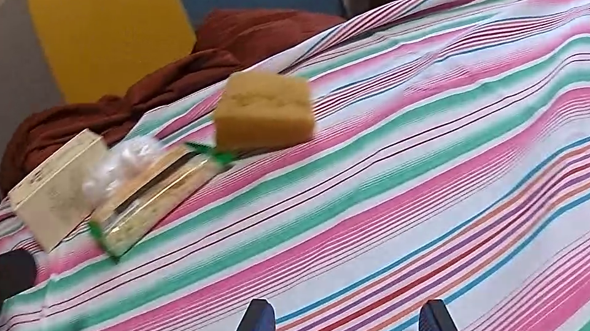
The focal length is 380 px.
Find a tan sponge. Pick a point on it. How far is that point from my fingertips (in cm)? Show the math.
Where the fingertips would meet: pixel (348, 310), depth ≈ 12.9 cm
Tan sponge: pixel (263, 110), depth ≈ 24.5 cm
Forward = object depth − fingertip depth = 24.5 − 12.9 = 11.6 cm
Right of the fingertips ≈ -5.6 cm
Down from the fingertips ≈ -10.2 cm
Total distance = √(forward² + right² + down²) = √(11.6² + (-5.6)² + (-10.2)²) = 16.4 cm
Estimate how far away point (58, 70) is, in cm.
68.8
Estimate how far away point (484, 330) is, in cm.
13.3
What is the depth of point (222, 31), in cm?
54.6
